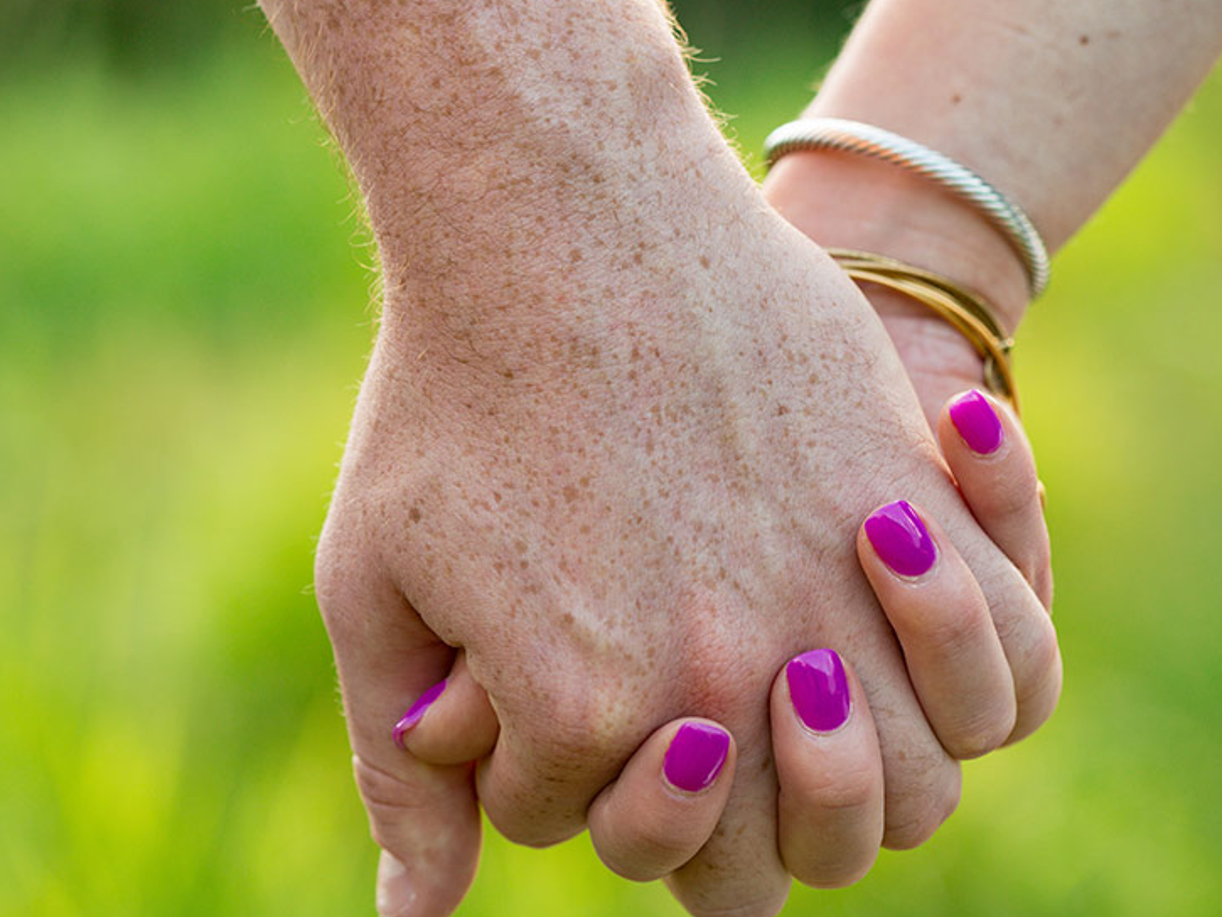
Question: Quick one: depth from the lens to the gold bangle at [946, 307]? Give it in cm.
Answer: 39.2cm.

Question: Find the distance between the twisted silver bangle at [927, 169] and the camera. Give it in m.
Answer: 0.391m.

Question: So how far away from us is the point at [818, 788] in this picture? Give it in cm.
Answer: 35.5cm.

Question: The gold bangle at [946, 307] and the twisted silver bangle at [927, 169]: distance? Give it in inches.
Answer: 0.9in.

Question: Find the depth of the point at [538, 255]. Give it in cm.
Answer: 34.0cm.

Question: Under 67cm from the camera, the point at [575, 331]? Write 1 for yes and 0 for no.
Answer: 1

